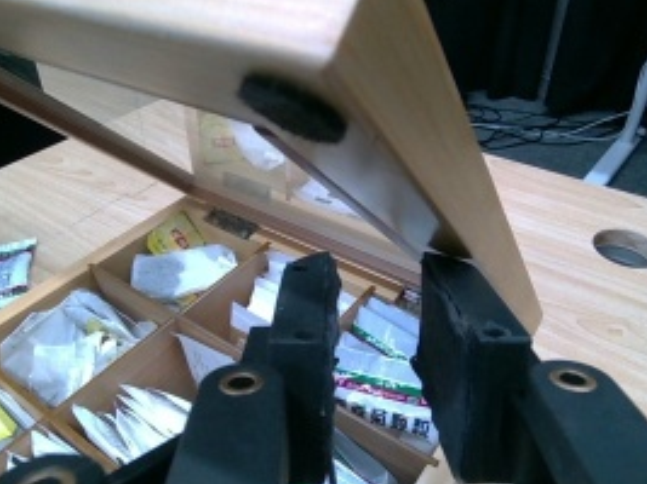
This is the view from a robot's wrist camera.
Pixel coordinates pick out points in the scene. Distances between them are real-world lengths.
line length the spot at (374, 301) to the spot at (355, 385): 51 mm
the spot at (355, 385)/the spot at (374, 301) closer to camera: the spot at (355, 385)
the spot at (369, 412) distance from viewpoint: 215 mm
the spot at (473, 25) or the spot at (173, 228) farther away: the spot at (473, 25)
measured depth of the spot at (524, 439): 71 mm
